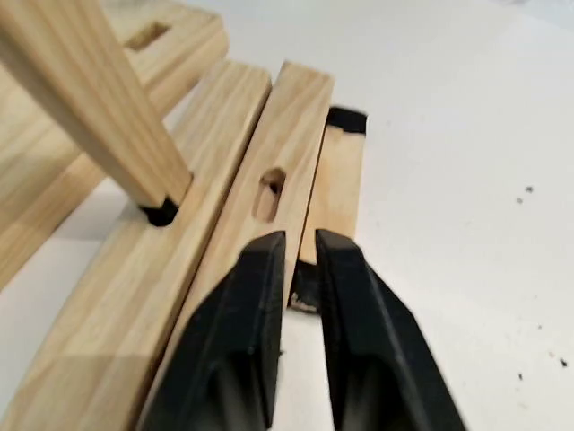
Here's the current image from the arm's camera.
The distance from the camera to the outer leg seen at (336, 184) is 14.1cm.
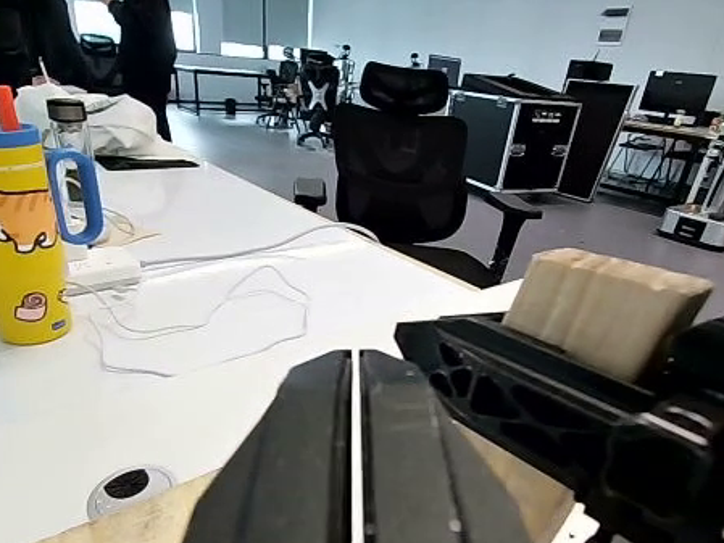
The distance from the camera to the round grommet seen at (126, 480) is 33.2cm.
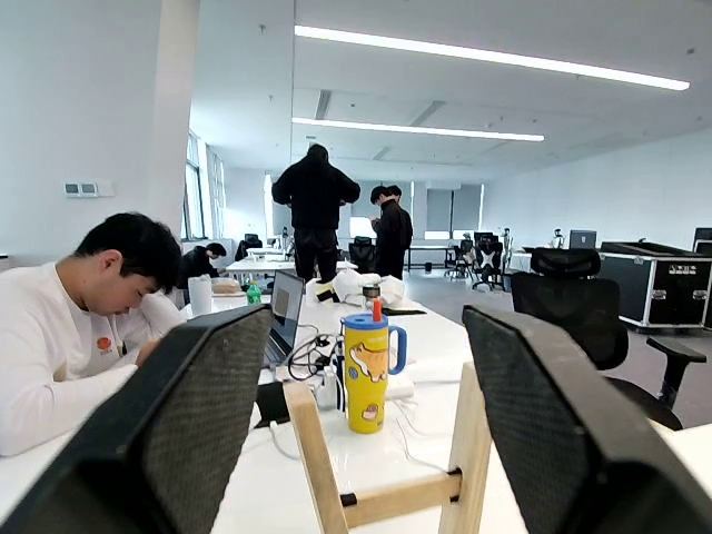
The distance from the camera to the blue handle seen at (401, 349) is 66.5cm.
